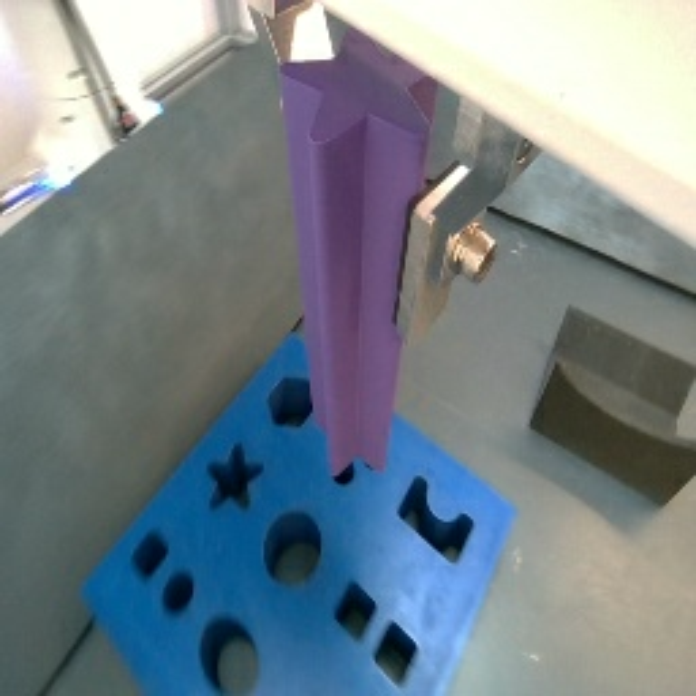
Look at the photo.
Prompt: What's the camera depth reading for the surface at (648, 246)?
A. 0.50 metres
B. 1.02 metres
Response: A

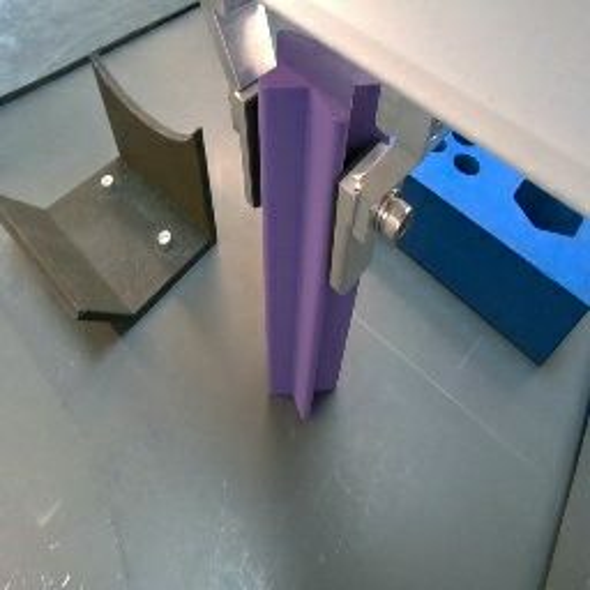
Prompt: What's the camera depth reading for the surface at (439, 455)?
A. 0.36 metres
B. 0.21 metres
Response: B

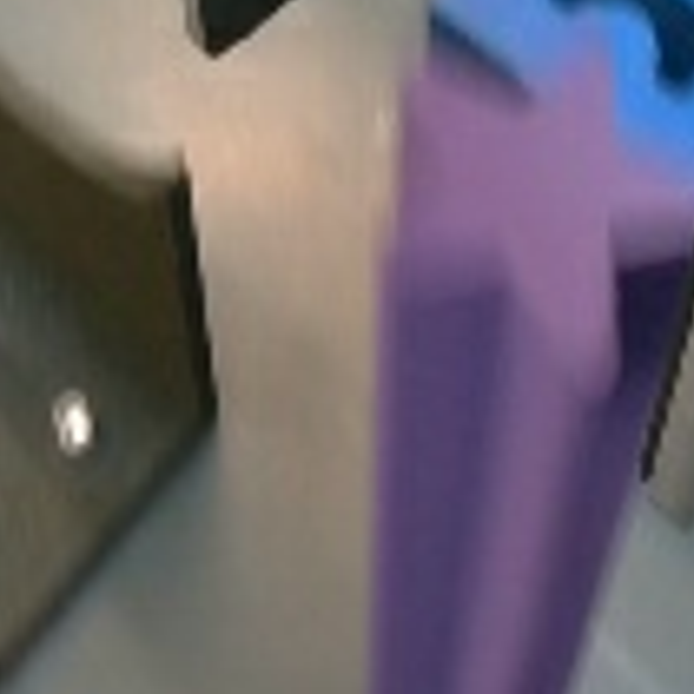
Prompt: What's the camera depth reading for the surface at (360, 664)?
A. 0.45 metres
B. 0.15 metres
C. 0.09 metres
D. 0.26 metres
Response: D

